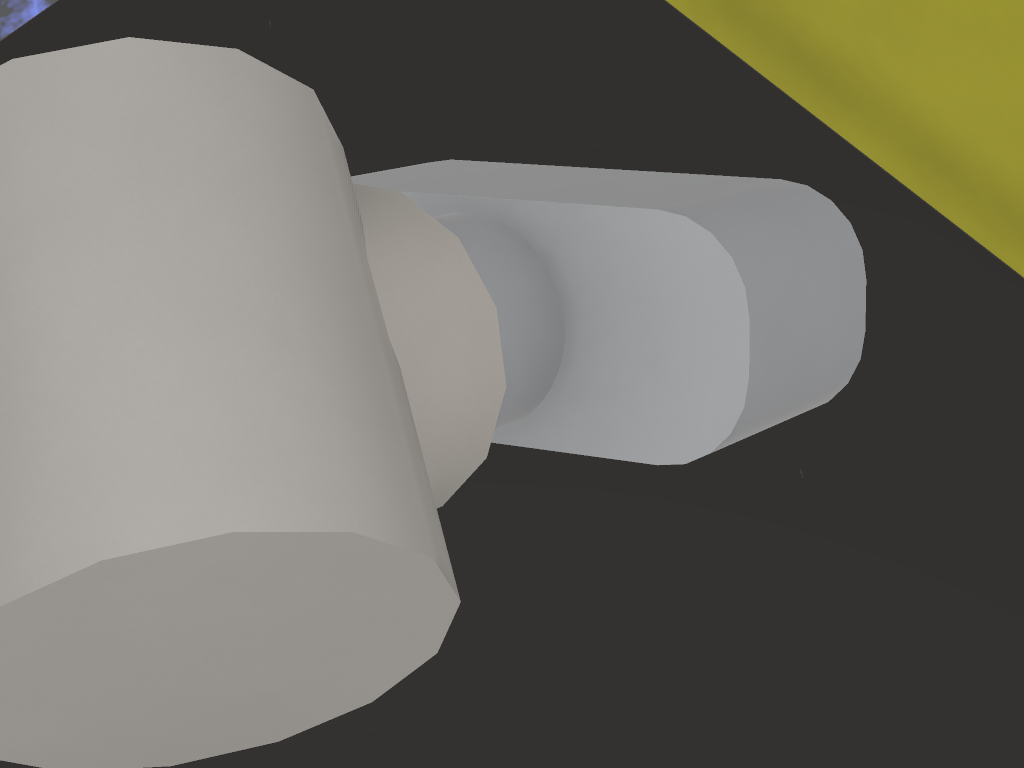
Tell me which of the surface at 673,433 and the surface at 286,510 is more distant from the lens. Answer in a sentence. The surface at 673,433, it's more distant.
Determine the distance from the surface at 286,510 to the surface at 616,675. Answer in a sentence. My estimate is 63.9 cm.
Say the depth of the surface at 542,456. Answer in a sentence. I'd say 107.8 cm.
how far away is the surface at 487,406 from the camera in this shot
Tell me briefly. 49.4 cm, roughly.
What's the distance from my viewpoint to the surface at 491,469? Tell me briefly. 107.4 cm, roughly.
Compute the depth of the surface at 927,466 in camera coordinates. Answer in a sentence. The depth is 107.9 cm.
